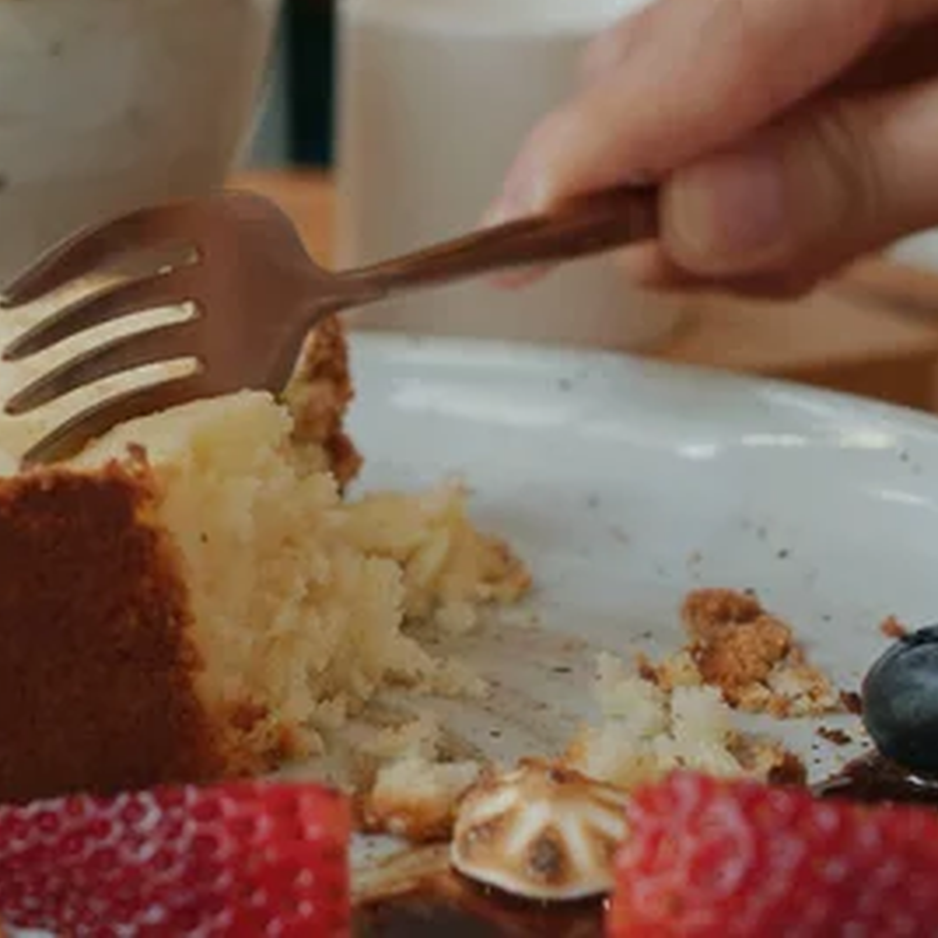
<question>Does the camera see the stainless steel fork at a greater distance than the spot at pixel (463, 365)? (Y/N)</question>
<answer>N</answer>
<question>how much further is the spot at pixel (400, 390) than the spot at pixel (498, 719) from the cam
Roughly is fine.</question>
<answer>65mm</answer>
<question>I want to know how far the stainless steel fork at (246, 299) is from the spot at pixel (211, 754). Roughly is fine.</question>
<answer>47mm</answer>
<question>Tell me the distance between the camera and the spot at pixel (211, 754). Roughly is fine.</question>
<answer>339mm</answer>
